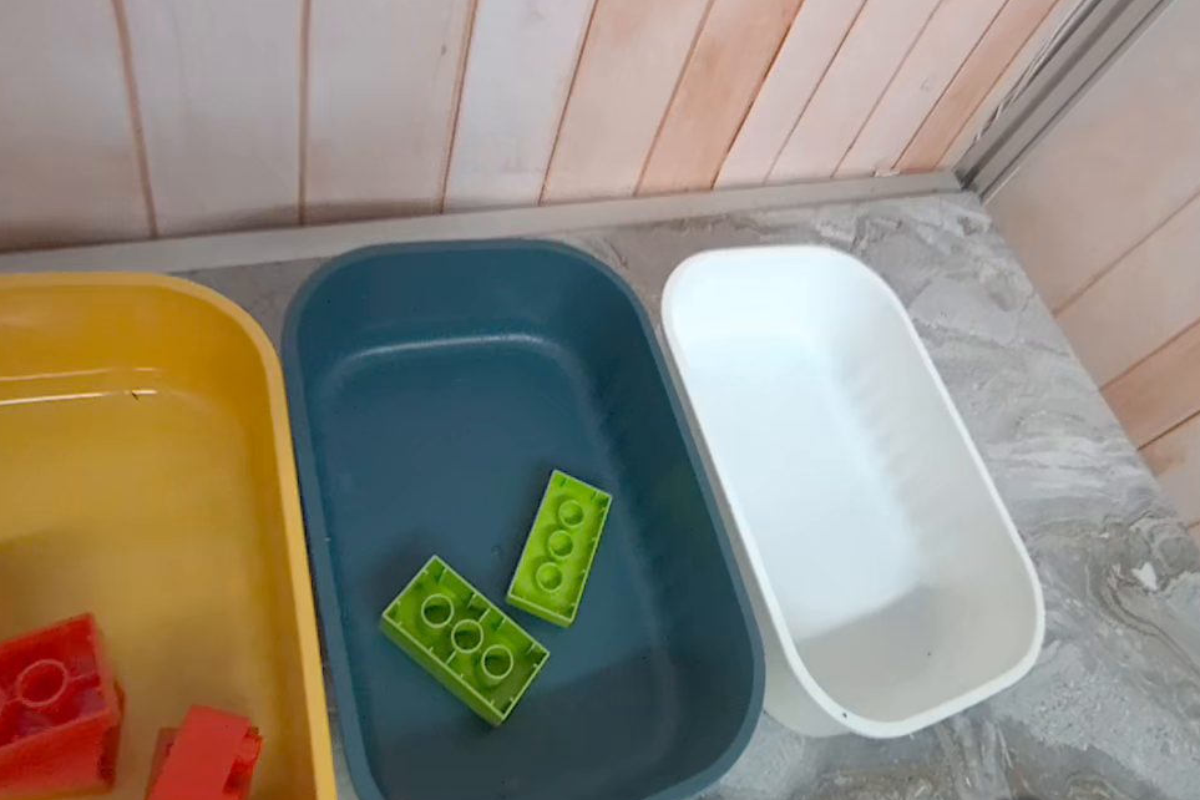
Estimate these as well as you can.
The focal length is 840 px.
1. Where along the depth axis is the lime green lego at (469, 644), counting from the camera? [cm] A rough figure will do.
35 cm
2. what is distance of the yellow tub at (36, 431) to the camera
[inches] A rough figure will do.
13 in
